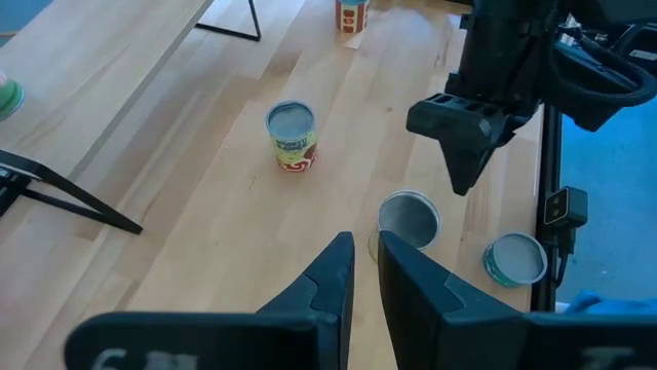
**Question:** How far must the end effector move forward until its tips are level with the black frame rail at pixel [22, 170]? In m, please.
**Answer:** 0.186

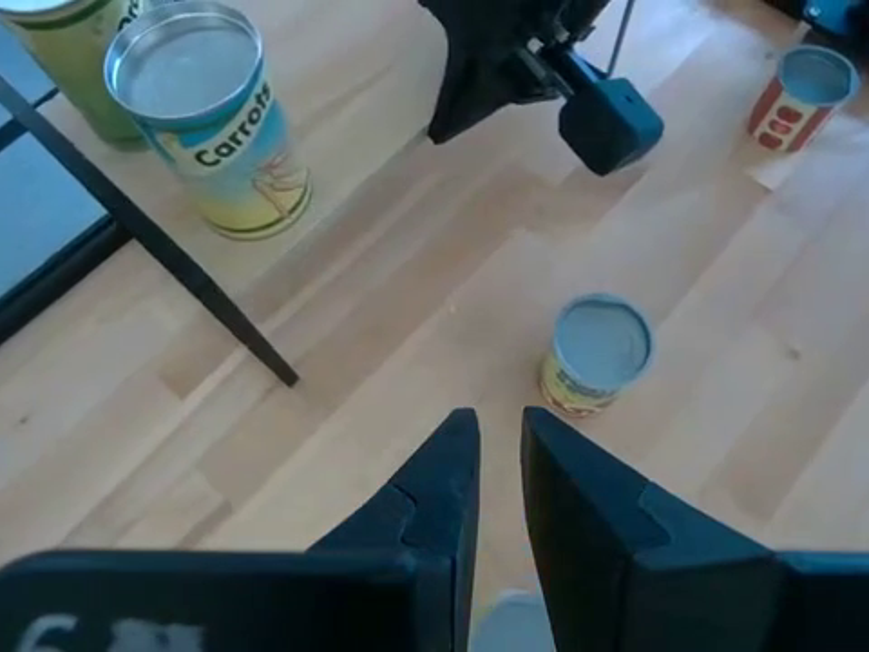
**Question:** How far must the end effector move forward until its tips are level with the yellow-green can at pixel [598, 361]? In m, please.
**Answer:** 0.248

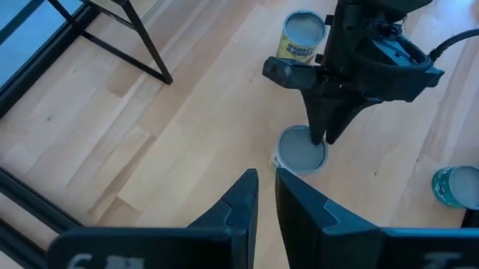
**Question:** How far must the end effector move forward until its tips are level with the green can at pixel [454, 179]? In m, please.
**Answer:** 0.216

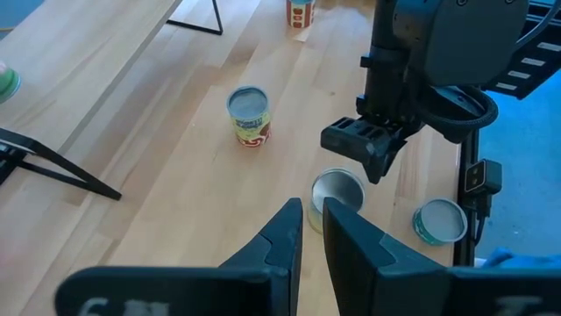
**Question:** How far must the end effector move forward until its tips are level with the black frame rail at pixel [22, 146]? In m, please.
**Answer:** 0.183

